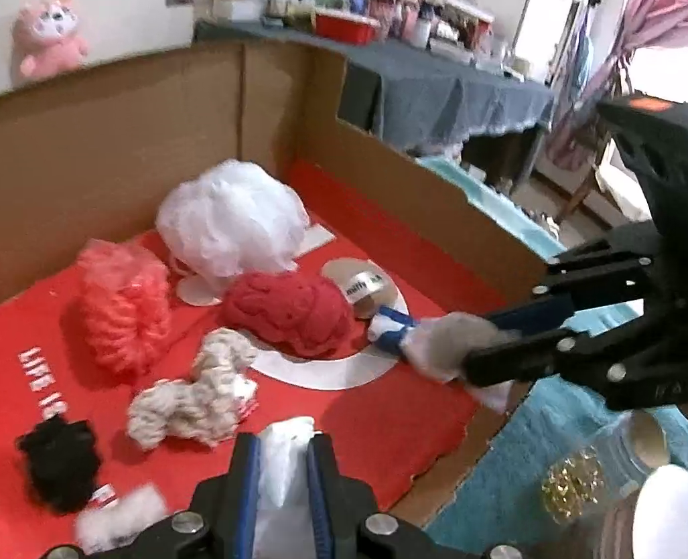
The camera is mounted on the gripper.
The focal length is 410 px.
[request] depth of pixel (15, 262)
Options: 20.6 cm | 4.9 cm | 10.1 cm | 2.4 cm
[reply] 20.6 cm
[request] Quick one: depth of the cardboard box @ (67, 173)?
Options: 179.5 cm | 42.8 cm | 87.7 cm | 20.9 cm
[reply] 20.9 cm
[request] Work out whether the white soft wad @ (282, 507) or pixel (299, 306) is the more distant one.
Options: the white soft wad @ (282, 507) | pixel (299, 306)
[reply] pixel (299, 306)
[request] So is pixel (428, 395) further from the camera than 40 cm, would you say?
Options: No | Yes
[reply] No
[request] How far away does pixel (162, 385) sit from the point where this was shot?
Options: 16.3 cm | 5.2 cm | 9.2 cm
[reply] 16.3 cm
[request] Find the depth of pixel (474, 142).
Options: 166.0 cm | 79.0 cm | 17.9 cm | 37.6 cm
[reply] 166.0 cm
